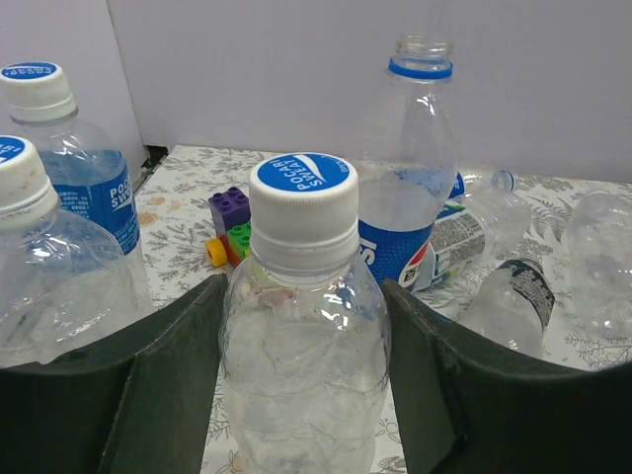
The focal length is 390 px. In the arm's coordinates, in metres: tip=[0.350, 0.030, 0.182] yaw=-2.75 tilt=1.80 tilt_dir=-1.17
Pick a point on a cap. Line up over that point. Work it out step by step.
Cap: at (303, 193)
Where the gripper would land: (293, 470)
Offset right in the image ≈ -0.003 m
Offset up in the image ≈ -0.027 m, ignoring height (the point only appears above the landing spot because of the viewpoint)
Image right, in the arm's axes = (cos(yaw), sin(yaw)) = (cos(-2.75), sin(-2.75)) = (-0.924, -0.382)
Image up, in the arm's axes = (-sin(yaw), cos(yaw)) = (0.382, -0.924)
Move = offset right × image right + offset up × image up = -0.003 × (-0.924, -0.382) + (-0.027) × (0.382, -0.924) = (-0.008, 0.026) m
Target = tip + move = (0.350, 0.030) + (-0.008, 0.026) = (0.342, 0.056) m
Length of the move = √((-0.008)² + 0.026²) = 0.027 m
Lined up before the move (within 0.02 m)? 0.027 ≥ 0.02, so no
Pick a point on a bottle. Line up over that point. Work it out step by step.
Bottle: at (306, 331)
Where the gripper would land: (293, 470)
Offset right in the image ≈ 0.000 m
Offset up in the image ≈ -0.036 m, ignoring height (the point only appears above the landing spot because of the viewpoint)
Image right, in the arm's axes = (cos(yaw), sin(yaw)) = (cos(-2.75), sin(-2.75)) = (-0.924, -0.382)
Image up, in the arm's axes = (-sin(yaw), cos(yaw)) = (0.382, -0.924)
Move = offset right × image right + offset up × image up = 0.000 × (-0.924, -0.382) + (-0.036) × (0.382, -0.924) = (-0.014, 0.033) m
Target = tip + move = (0.350, 0.030) + (-0.014, 0.033) = (0.336, 0.063) m
Length of the move = √((-0.014)² + 0.033²) = 0.036 m
Lined up before the move (within 0.02 m)? 0.036 ≥ 0.02, so no
